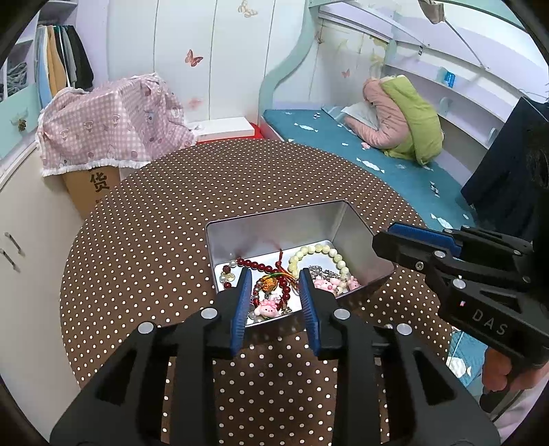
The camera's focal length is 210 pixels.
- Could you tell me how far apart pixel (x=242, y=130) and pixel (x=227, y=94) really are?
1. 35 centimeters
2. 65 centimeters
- 1. 35 centimeters
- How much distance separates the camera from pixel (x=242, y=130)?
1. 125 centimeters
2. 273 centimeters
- 1. 125 centimeters
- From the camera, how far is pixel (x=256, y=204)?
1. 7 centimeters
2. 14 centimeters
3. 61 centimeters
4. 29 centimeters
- 4. 29 centimeters
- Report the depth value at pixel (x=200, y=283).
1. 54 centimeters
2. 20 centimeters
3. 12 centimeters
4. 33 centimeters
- 2. 20 centimeters
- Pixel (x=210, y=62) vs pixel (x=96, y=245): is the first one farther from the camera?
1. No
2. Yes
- 2. Yes
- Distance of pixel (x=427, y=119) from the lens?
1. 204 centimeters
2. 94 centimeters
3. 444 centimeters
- 2. 94 centimeters
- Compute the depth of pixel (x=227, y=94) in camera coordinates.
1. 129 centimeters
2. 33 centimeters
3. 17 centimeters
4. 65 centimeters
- 1. 129 centimeters
